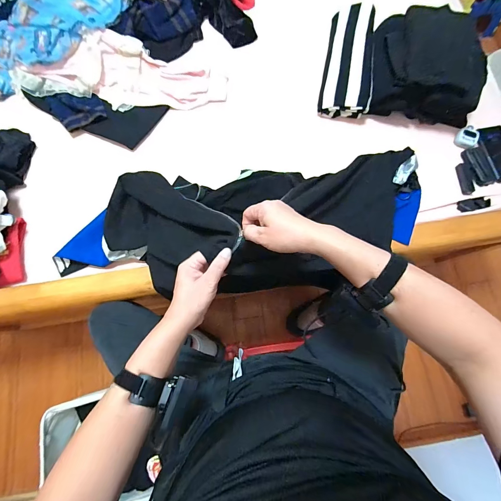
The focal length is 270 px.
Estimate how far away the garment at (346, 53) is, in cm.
77.8
